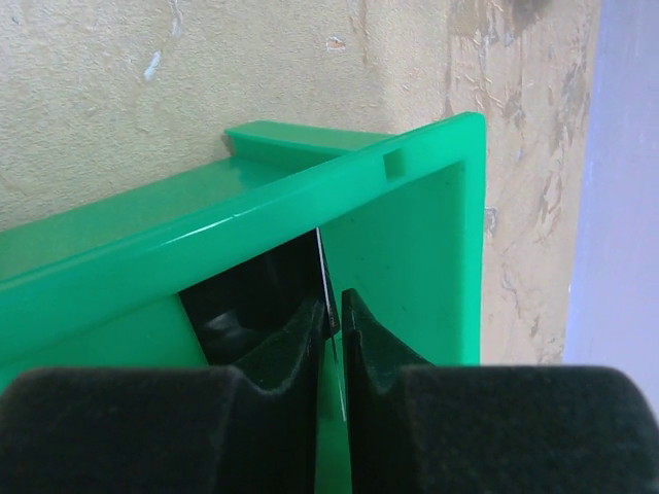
dist the surface at (x=188, y=233) to the surface at (x=440, y=318)?
Answer:
9.6 cm.
Estimate the true distance between the surface at (x=584, y=306) and the surface at (x=110, y=207).
Answer:
45.8 cm.
In the actual world, the surface at (x=416, y=153) is how far from the surface at (x=250, y=71)?
Answer:
8.2 cm.
